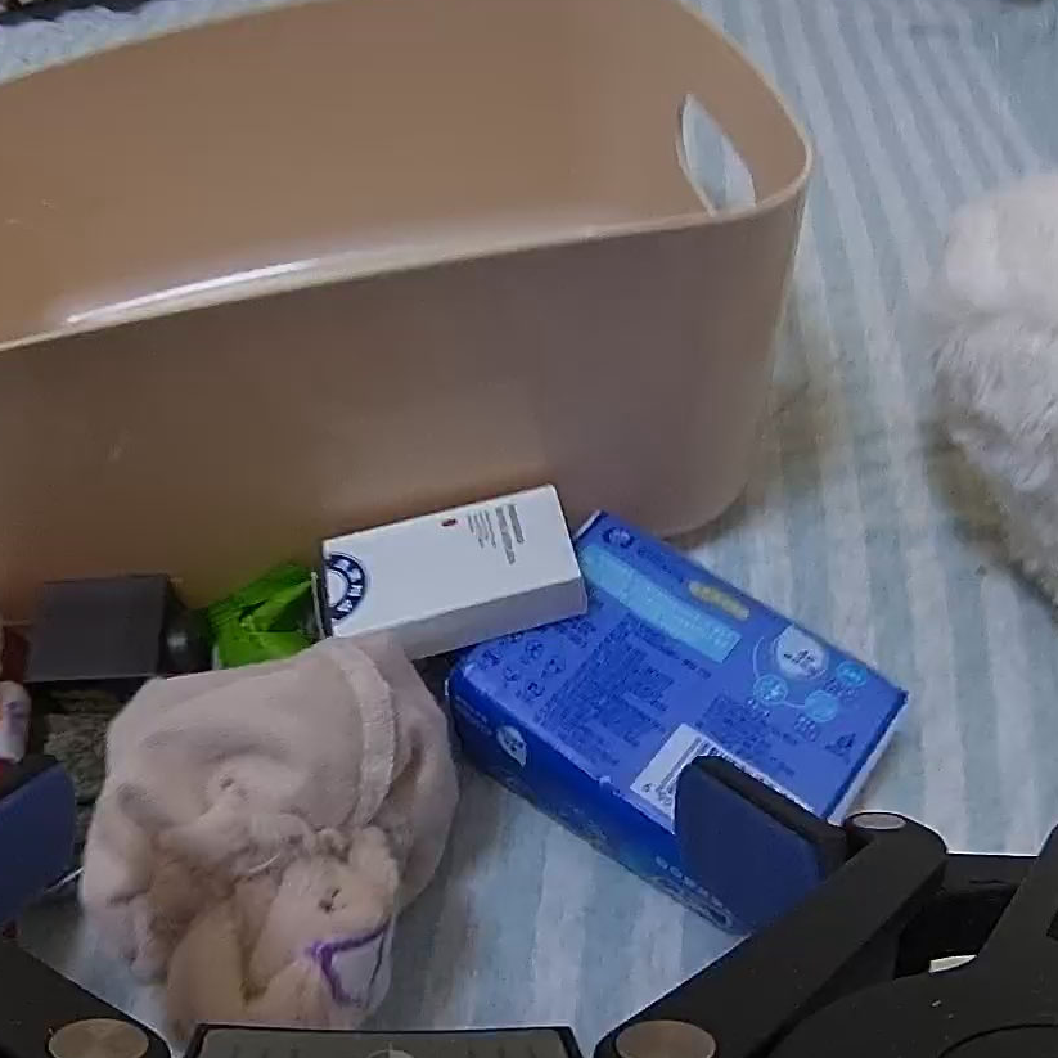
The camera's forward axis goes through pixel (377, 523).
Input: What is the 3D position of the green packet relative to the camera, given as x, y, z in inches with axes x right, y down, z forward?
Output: -1.3, 0.8, 9.9
